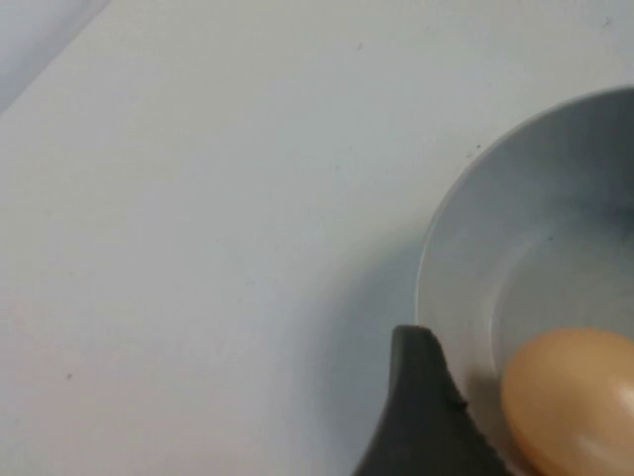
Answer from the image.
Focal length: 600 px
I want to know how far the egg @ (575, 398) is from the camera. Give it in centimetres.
Roughly 15.5 cm
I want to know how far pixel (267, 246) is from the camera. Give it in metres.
Roughly 0.253 m
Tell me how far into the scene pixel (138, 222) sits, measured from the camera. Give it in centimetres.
Roughly 28.6 cm
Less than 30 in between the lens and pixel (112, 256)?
Yes
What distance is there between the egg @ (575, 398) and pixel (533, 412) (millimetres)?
Roughly 11 mm
